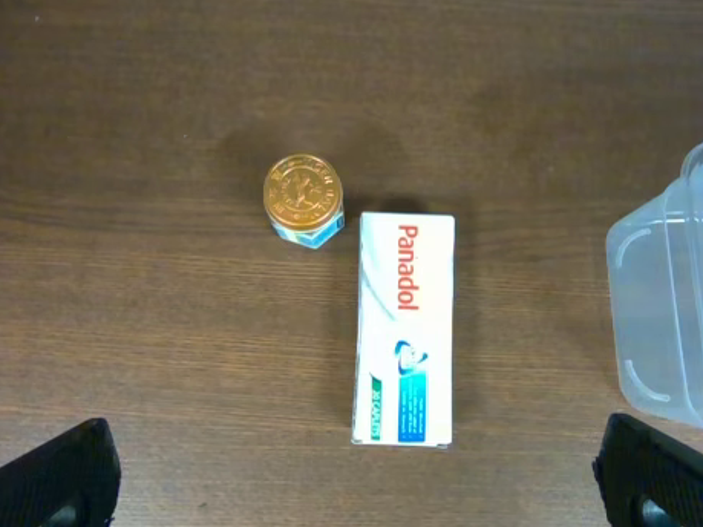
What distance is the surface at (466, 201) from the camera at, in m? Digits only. 0.302
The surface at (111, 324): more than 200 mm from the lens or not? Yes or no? yes
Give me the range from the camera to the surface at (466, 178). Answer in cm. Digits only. 30.5
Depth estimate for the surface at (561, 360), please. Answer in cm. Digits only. 28.2
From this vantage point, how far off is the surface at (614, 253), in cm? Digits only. 28.5
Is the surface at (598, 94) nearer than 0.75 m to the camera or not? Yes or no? yes
